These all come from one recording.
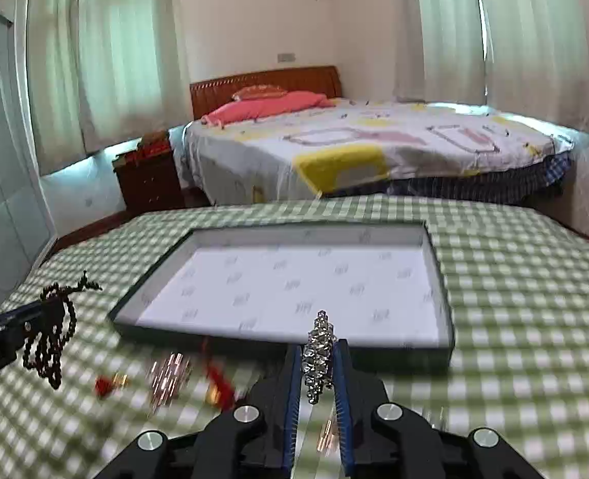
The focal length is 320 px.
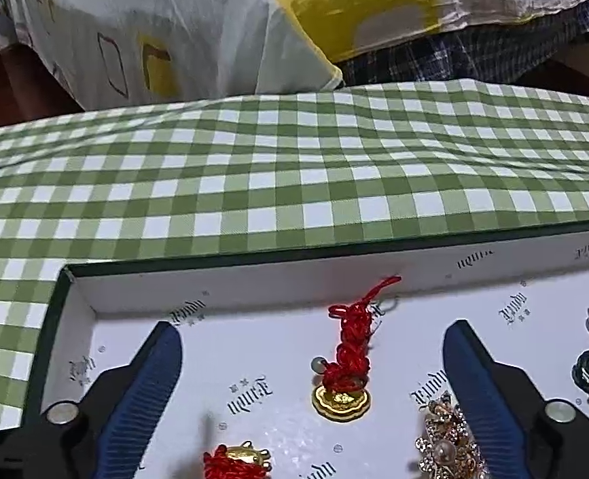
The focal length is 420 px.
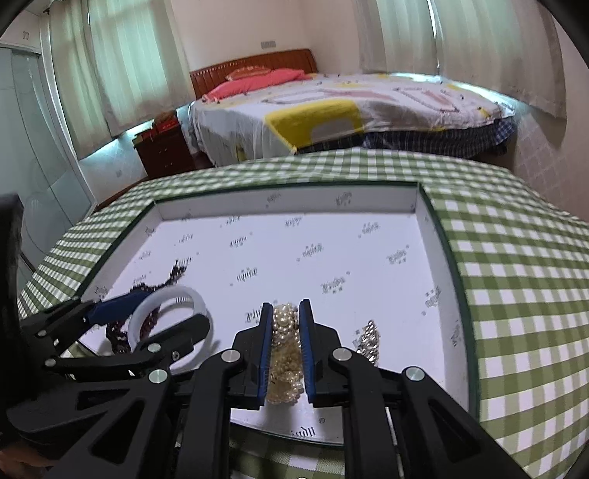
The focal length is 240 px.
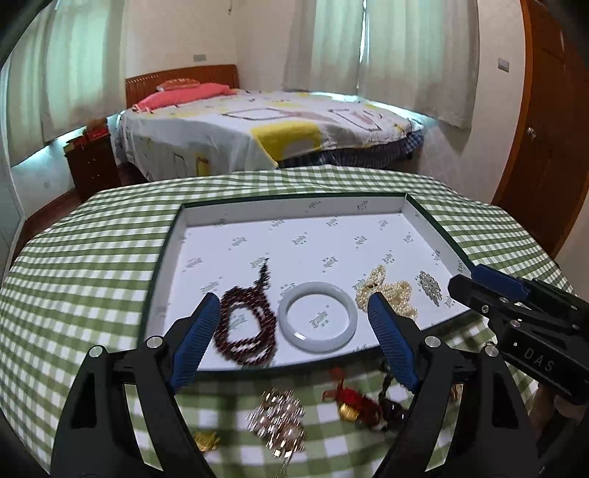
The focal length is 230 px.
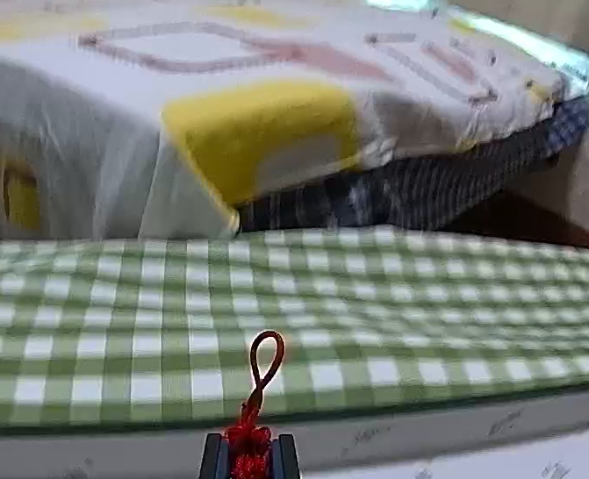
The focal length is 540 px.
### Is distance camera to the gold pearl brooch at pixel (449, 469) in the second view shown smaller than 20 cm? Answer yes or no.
Yes.

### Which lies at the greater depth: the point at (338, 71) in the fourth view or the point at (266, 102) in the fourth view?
The point at (338, 71) in the fourth view sits farther back.

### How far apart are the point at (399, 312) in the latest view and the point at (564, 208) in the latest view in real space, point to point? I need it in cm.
It comes to 147.0 cm.

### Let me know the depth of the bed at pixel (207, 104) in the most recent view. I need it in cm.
About 41.5 cm from the camera.

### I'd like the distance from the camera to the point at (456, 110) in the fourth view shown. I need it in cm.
Looks like 104.3 cm.

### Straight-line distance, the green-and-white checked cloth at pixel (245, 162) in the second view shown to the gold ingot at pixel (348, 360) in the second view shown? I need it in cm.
I get 14.5 cm.

